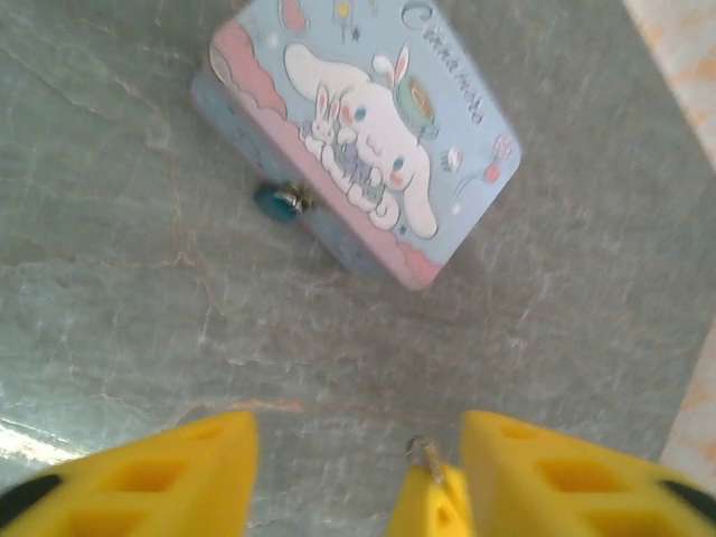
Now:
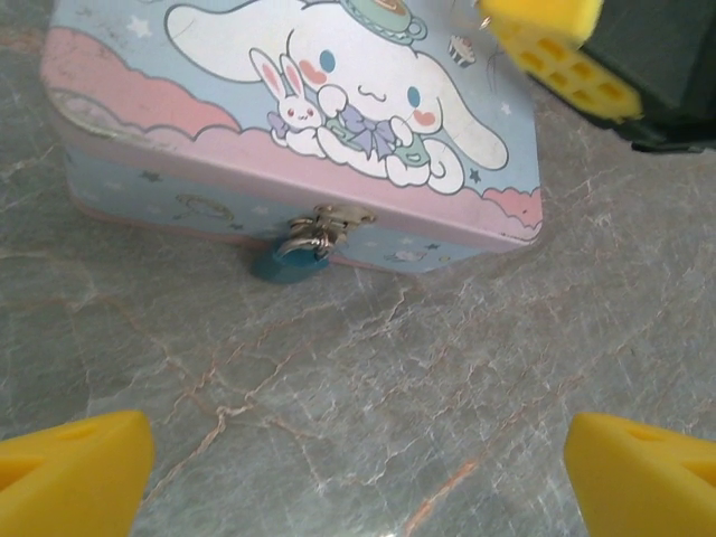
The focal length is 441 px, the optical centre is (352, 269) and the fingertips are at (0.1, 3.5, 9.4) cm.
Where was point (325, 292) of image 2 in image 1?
[287, 239]
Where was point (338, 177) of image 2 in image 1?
[320, 175]
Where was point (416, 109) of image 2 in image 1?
[394, 171]
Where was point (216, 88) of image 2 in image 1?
[288, 92]
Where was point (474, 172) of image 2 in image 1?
[403, 228]
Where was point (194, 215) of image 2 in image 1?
[242, 143]
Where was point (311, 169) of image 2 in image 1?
[308, 161]
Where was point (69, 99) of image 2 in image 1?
[217, 55]
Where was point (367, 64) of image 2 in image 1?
[383, 130]
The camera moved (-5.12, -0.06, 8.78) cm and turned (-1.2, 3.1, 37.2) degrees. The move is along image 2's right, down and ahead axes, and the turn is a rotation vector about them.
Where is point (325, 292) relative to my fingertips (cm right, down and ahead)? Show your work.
Same point in image 1: (287, 239)
Lens distortion: small
With the camera's turn undone = (287, 239) rotated by (1.2, -3.1, -37.2) degrees = (256, 283)
Parallax in x = 256 − 325 = -69 px
Pixels from centre = 256 − 352 = -96 px
Depth = (focal length × move right − pixels from centre × move ahead) / parallax = (441 × (-5.12) − (-96) × 8.78) / (-69) = (-2257.92 − (-842.88)) / (-69) = -1415.04 / (-69) = 20.5 cm
Right of the camera = (x − centre x) × depth / focal length = (325 − 352) × 20.5 / 441 = -1.3 cm
Down from the camera = (y − centre y) × depth / focal length = (292 − 269) × 20.5 / 441 = 1.1 cm
Offset = (right, down, depth) − fingertips = (-1.3, 1.1, 20.5) − (0.1, 3.5, 9.4) = (-1.4, -2.4, 11.1) cm
Would closing now pinch that exact spot? no
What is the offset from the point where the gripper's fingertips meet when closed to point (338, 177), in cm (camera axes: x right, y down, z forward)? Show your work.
Same point in image 1: (320, 175)
Lens distortion: small
With the camera's turn undone = (320, 175) rotated by (1.2, -3.1, -37.2) degrees = (243, 212)
Parallax in x = 243 − 338 = -95 px
Pixels from centre = 243 − 352 = -109 px
Depth = (focal length × move right − pixels from centre × move ahead) / parallax = (441 × (-5.12) − (-109) × 8.78) / (-95) = (-2257.92 − (-957.02)) / (-95) = -1300.9 / (-95) = 13.7 cm
Right of the camera = (x − centre x) × depth / focal length = (338 − 352) × 13.7 / 441 = -0.4 cm
Down from the camera = (y − centre y) × depth / focal length = (177 − 269) × 13.7 / 441 = -2.9 cm
Offset = (right, down, depth) − fingertips = (-0.4, -2.9, 13.7) − (0.1, 3.5, 9.4) = (-0.5, -6.4, 4.3) cm
Would closing now pinch that exact spot? no
